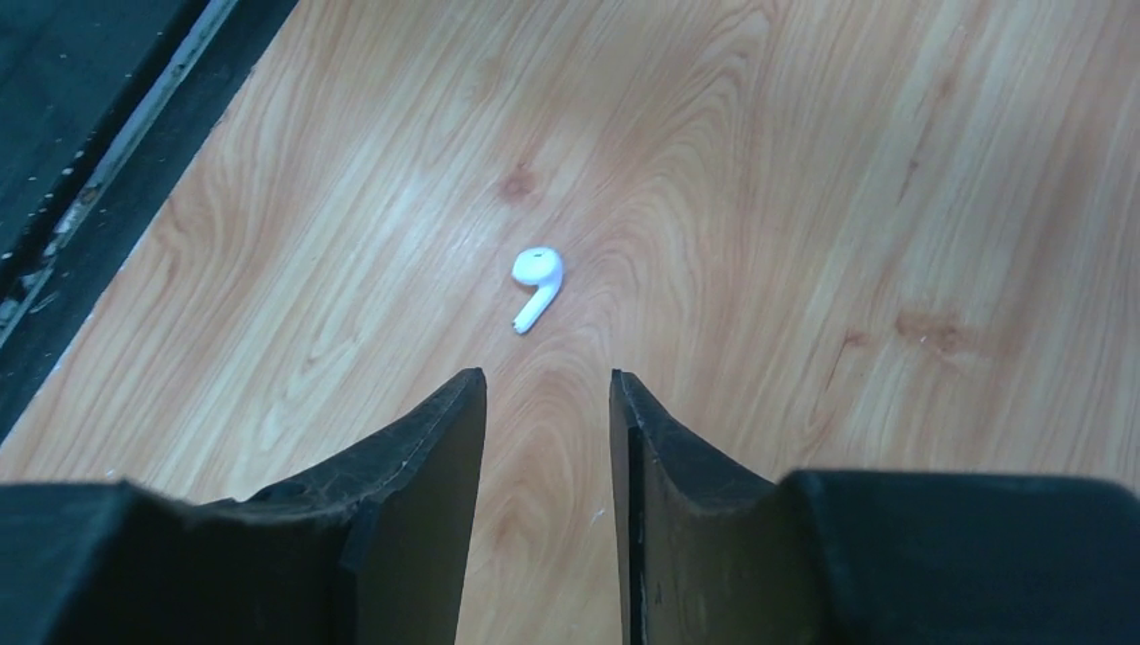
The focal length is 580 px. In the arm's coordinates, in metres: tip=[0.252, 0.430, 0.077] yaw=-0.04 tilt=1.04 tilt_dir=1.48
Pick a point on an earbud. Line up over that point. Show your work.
Earbud: at (535, 272)
Where the gripper would land: (534, 396)
Error right in the image ≈ -0.001 m
Error up in the image ≈ 0.044 m
Image right, in the arm's axes = (cos(yaw), sin(yaw)) = (cos(-0.04), sin(-0.04)) = (0.999, -0.040)
Image up, in the arm's axes = (-sin(yaw), cos(yaw)) = (0.040, 0.999)
Move = error right * image right + error up * image up = -0.001 * (0.999, -0.040) + 0.044 * (0.040, 0.999) = (0.001, 0.044) m
Target = tip + move = (0.252, 0.430) + (0.001, 0.044) = (0.253, 0.474) m
Distance to move = sqrt(0.001^2 + 0.044^2) = 0.044 m
Already lined up (within 0.02 m)? 0.044 >= 0.02, so no
